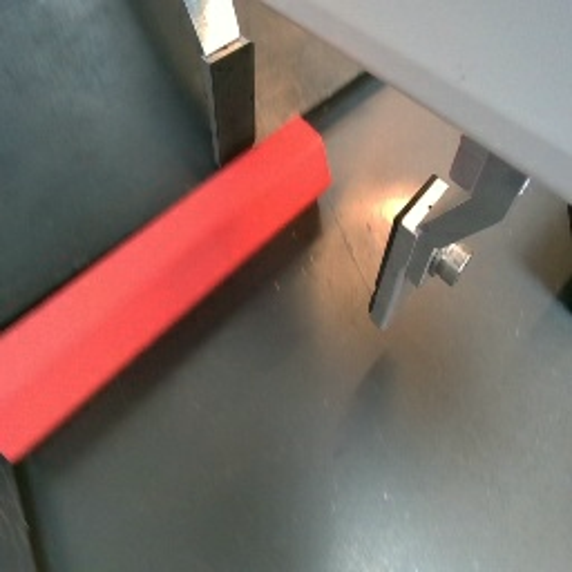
Question: Estimate, in the real 3D scene, the distance from pixel x=508, y=389 to pixel x=313, y=258.
1. 153mm
2. 89mm
Answer: 2

Question: From where the camera stands, is pixel x=313, y=258 or pixel x=204, y=18 closer?
1. pixel x=313, y=258
2. pixel x=204, y=18
Answer: 2

Question: Give me the depth of pixel x=322, y=441.
1. 81mm
2. 130mm
Answer: 2

Question: Give an estimate of the distance between pixel x=322, y=441 and pixel x=204, y=18.
1. 132mm
2. 82mm
Answer: 1

Question: Which one is closer up, pixel x=23, y=363 or pixel x=508, y=389?
1. pixel x=23, y=363
2. pixel x=508, y=389
Answer: 1

Question: In this picture, how far from the camera is pixel x=179, y=459?
1. 56mm
2. 128mm
3. 85mm
Answer: 2

